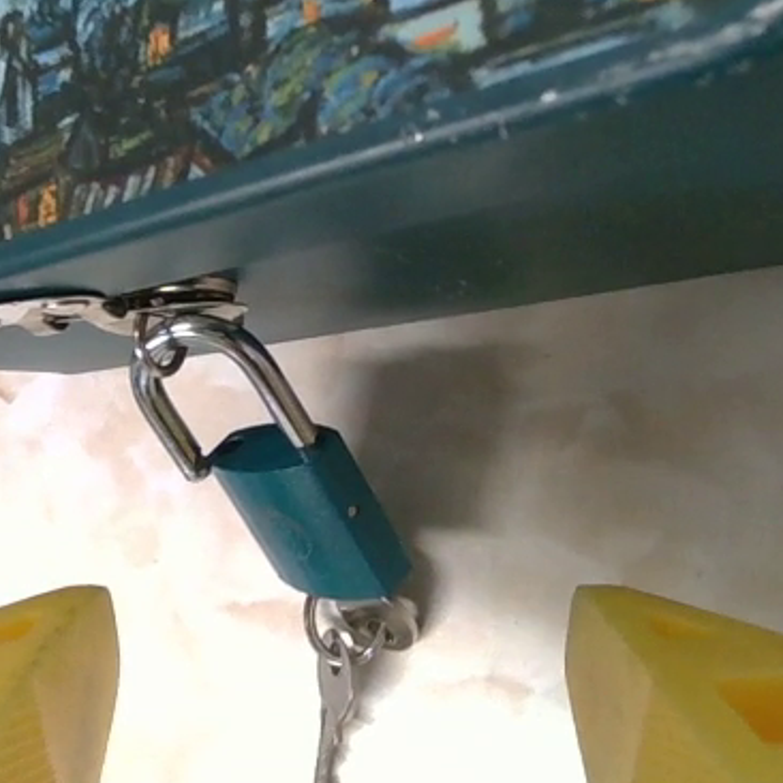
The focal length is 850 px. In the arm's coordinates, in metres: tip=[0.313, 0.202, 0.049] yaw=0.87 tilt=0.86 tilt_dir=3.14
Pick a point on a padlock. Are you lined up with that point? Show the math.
Padlock: at (306, 503)
Going straight down, the gripper lands at: (498, 584)
Error right in the image ≈ -0.016 m
Error up in the image ≈ 0.013 m
Image right, in the arm's axes = (cos(yaw), sin(yaw)) = (cos(0.87), sin(0.87)) = (0.645, 0.764)
Image up, in the arm's axes = (-sin(yaw), cos(yaw)) = (-0.764, 0.645)
Move = error right × image right + error up × image up = -0.016 × (0.645, 0.764) + 0.013 × (-0.764, 0.645) = (-0.020, -0.004) m
New position = tip + move = (0.313, 0.202) + (-0.020, -0.004) = (0.293, 0.198) m
Distance to move = √((-0.020)² + (-0.004)²) = 0.02040 m
Lined up (within 0.02 m)? 0.02040 ≥ 0.02, so no
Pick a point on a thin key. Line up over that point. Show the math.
Thin key: at (334, 666)
Going straight down, the gripper lands at: (498, 584)
Error right in the image ≈ -0.030 m
Error up in the image ≈ -0.015 m
Image right, in the arm's axes = (cos(yaw), sin(yaw)) = (cos(0.87), sin(0.87)) = (0.645, 0.764)
Image up, in the arm's axes = (-sin(yaw), cos(yaw)) = (-0.764, 0.645)
Move = error right × image right + error up × image up = -0.030 × (0.645, 0.764) + (-0.015) × (-0.764, 0.645) = (-0.008, -0.033) m
New position = tip + move = (0.313, 0.202) + (-0.008, -0.033) = (0.305, 0.169) m
Distance to move = √((-0.008)² + (-0.033)²) = 0.034 m
Lined up to begin with (within 0.02 m)? 0.034 ≥ 0.02, so no
